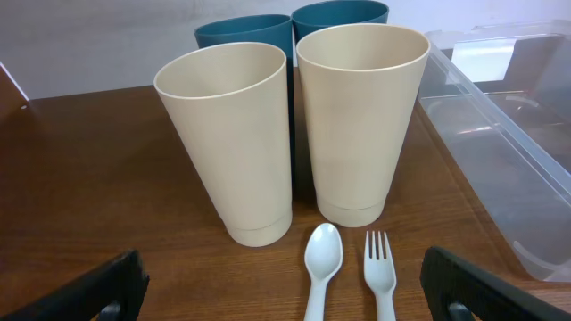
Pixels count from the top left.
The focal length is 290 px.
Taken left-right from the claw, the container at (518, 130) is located 16.5 cm to the right.
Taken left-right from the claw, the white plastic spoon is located 3.4 cm to the right.
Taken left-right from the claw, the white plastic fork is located 8.0 cm to the right.
